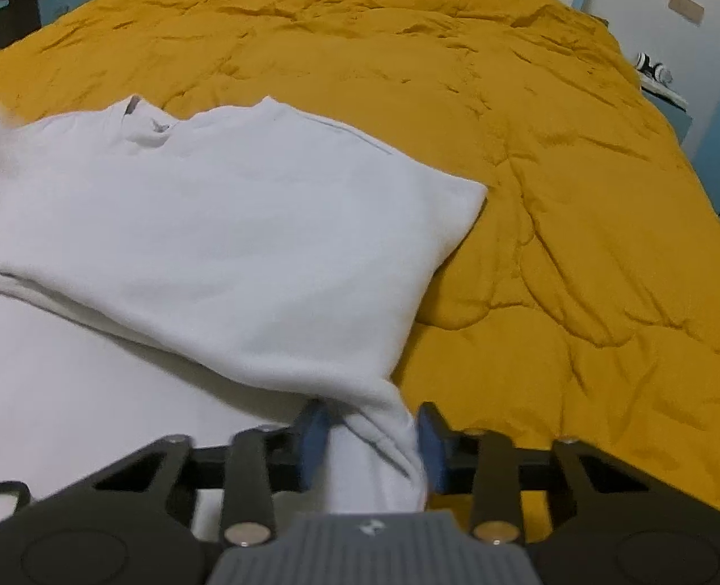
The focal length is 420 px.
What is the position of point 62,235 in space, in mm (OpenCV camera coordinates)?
(-187, -38, 218)

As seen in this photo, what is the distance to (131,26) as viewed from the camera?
0.739 metres

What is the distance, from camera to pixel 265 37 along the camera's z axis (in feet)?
1.898

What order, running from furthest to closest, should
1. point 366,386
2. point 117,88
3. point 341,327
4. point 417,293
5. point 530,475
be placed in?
point 117,88 → point 417,293 → point 341,327 → point 366,386 → point 530,475

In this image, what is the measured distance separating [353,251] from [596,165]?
0.335 meters

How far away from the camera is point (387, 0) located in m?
0.931

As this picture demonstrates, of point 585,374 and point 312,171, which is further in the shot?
point 312,171

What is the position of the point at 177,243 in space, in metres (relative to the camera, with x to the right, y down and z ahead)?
(-0.090, -0.024, 0.194)

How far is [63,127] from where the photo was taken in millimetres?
339

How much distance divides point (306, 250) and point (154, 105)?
33.2cm

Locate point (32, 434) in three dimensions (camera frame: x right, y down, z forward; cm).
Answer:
(-14.0, 5.8, 13.3)

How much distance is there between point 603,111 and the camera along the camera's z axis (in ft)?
1.757

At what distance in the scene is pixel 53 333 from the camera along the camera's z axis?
175 millimetres

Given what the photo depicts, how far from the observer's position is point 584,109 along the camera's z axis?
1.705ft

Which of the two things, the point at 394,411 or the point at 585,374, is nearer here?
the point at 394,411

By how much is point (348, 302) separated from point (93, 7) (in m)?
1.208

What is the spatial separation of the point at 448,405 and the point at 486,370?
0.096ft

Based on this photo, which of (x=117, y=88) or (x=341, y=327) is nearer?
(x=341, y=327)

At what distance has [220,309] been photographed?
0.162m

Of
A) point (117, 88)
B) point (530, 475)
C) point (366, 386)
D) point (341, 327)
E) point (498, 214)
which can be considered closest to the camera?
point (530, 475)

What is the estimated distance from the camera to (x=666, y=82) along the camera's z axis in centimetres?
117.4

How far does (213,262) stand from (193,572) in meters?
0.155

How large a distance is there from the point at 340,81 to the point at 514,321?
358 millimetres
